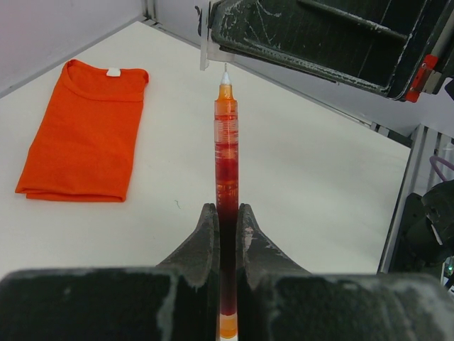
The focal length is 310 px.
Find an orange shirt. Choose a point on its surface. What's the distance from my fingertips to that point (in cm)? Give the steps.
Where the fingertips would meet: at (230, 209), depth ≈ 14.9 cm
Orange shirt: at (80, 155), depth ≈ 47.9 cm
Ahead = object depth - fingertip depth = 47.9 - 14.9 = 33.0 cm
Right of the fingertips ≈ -24.0 cm
Down from the fingertips ≈ -4.3 cm
Straight-line distance = √(ahead² + right² + down²) = √(33.0² + (-24.0)² + (-4.3)²) = 41.0 cm
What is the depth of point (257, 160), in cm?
54.5
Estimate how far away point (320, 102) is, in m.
0.700
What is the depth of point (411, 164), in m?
0.589
